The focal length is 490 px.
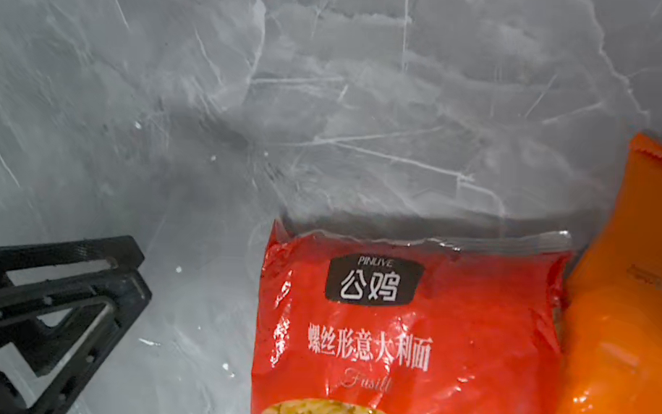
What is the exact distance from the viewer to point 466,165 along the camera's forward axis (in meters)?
0.27

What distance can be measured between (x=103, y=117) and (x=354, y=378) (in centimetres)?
27.6

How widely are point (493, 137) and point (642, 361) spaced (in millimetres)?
130

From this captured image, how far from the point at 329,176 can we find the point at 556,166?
12.7 centimetres

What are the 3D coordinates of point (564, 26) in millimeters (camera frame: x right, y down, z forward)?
(125, -88, 269)

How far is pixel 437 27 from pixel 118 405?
313 mm

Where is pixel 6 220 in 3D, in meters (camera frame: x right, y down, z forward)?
(-0.265, 0.011, 0.400)

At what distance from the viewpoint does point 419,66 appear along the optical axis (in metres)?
0.29

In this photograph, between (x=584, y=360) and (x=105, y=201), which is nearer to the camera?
(x=584, y=360)

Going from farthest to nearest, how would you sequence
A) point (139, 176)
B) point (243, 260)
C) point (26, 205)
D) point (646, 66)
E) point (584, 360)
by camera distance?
1. point (26, 205)
2. point (139, 176)
3. point (243, 260)
4. point (646, 66)
5. point (584, 360)

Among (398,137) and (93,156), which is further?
(93,156)

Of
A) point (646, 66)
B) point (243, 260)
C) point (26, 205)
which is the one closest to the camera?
point (646, 66)

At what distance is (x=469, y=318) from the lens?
0.672 ft

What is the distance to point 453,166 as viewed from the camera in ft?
0.91

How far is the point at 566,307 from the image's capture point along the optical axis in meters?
0.21

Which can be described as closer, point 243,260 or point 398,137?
point 398,137

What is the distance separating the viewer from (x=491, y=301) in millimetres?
206

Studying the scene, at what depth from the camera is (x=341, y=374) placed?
0.23 m

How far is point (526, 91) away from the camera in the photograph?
270 mm

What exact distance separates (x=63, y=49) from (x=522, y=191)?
1.191 ft

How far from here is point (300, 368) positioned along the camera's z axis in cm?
24.0

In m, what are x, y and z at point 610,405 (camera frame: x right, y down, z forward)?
(0.112, 0.074, 0.187)
